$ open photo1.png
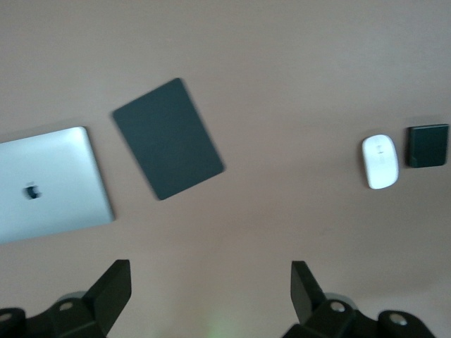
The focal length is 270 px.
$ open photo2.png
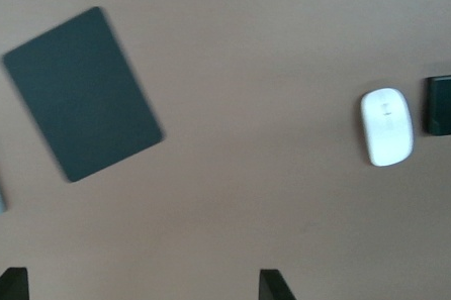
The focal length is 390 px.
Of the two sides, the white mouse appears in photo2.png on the right.
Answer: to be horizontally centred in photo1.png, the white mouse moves left.
